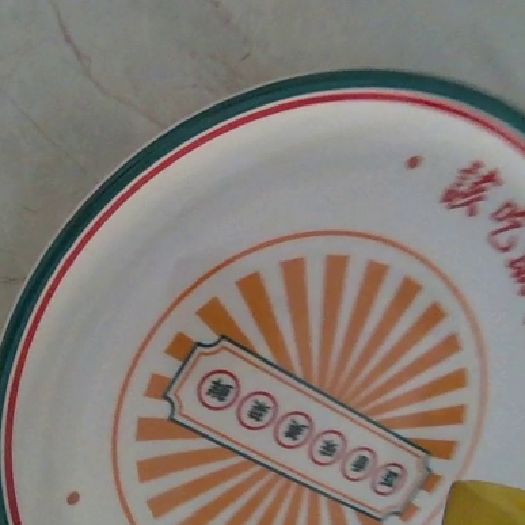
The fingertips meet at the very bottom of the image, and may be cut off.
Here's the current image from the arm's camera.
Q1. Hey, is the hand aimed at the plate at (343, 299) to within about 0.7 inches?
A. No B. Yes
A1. A. No

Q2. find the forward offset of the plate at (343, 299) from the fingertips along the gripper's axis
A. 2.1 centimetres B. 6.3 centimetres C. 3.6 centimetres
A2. B. 6.3 centimetres

